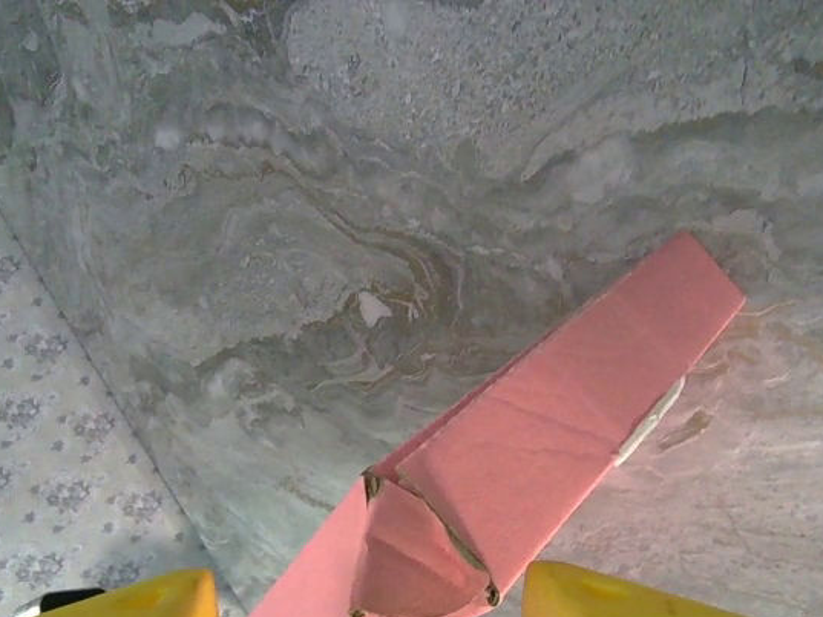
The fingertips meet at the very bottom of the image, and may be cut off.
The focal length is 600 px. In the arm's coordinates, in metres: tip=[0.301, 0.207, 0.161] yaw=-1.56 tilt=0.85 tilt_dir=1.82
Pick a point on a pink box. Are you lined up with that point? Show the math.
Pink box: at (577, 398)
Going straight down, the gripper lands at: (448, 529)
Error right in the image ~ -0.002 m
Error up in the image ~ 0.003 m
Image right, in the arm's axes = (cos(yaw), sin(yaw)) = (cos(-1.56), sin(-1.56)) = (0.011, -1.000)
Image up, in the arm's axes = (-sin(yaw), cos(yaw)) = (1.000, 0.011)
Move = error right * image right + error up * image up = -0.002 * (0.011, -1.000) + 0.003 * (1.000, 0.011) = (0.003, 0.002) m
New position = tip + move = (0.301, 0.207) + (0.003, 0.002) = (0.304, 0.209) m
Distance to move = sqrt(0.003**2 + 0.002**2) = 0.004 m
Lined up (within 0.02 m)? 0.004 < 0.02, so yes
